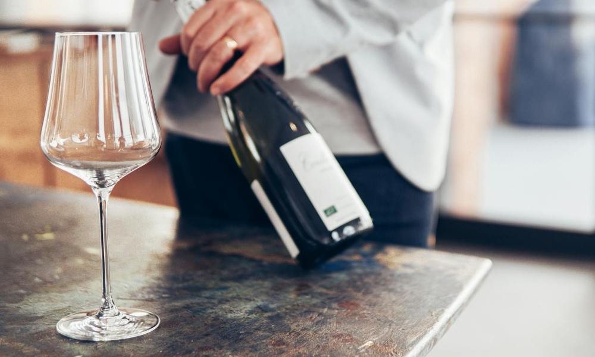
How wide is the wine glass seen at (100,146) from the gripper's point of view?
9.2 centimeters.
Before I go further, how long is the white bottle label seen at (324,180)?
9.5 centimeters.
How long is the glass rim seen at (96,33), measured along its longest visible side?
6.4 centimeters.
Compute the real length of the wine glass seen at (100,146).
23.6 centimeters.
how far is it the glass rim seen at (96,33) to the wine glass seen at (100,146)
8.7 centimeters.
